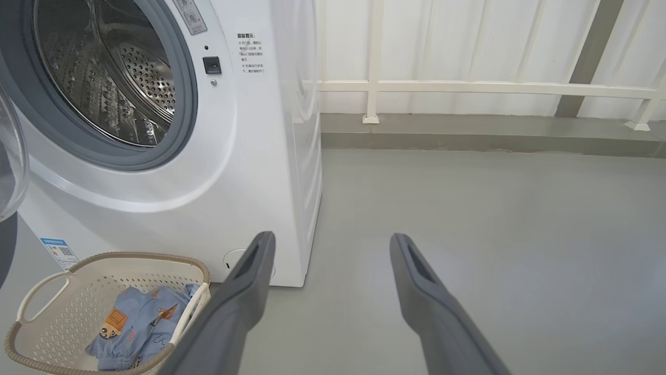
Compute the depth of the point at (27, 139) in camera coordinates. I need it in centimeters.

45.4

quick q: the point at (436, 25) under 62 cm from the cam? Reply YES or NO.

NO

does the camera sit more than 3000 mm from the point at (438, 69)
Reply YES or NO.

NO

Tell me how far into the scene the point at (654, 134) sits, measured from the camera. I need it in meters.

1.124

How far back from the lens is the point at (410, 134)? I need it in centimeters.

115.5

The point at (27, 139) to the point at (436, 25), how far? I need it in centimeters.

122.4

